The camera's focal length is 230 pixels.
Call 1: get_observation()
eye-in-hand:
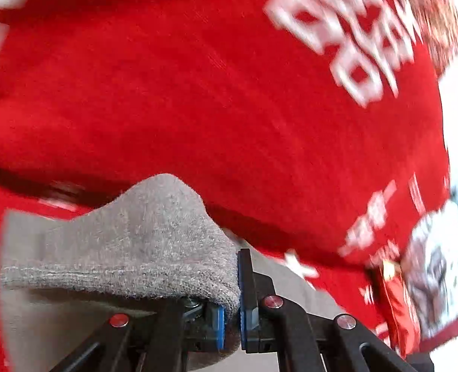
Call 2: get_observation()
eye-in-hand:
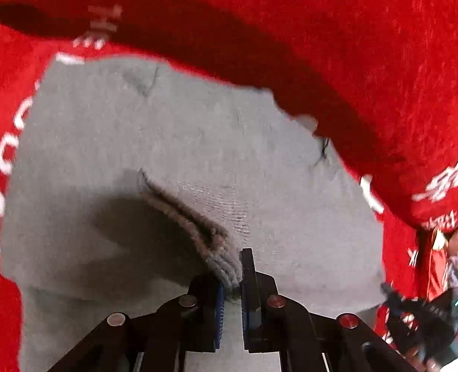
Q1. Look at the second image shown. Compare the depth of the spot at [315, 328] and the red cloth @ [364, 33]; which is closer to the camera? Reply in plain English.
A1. Weighing the spot at [315, 328] against the red cloth @ [364, 33] for camera distance, the nearer is the spot at [315, 328].

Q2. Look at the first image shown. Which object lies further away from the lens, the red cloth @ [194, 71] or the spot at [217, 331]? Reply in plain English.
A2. Out of the red cloth @ [194, 71] and the spot at [217, 331], the one further from the camera is the red cloth @ [194, 71].

